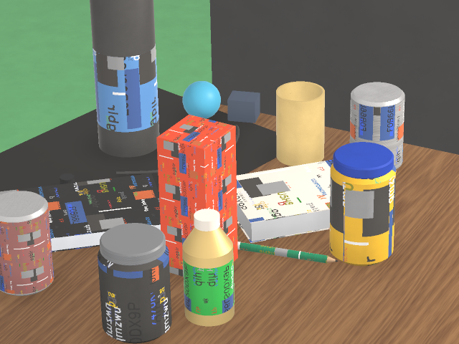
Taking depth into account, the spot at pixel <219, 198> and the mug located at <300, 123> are 0.3 m apart.
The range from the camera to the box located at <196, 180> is 1.9 m.
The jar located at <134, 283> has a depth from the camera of 1.8 m.
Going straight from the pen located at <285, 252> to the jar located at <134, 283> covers 0.3 m.
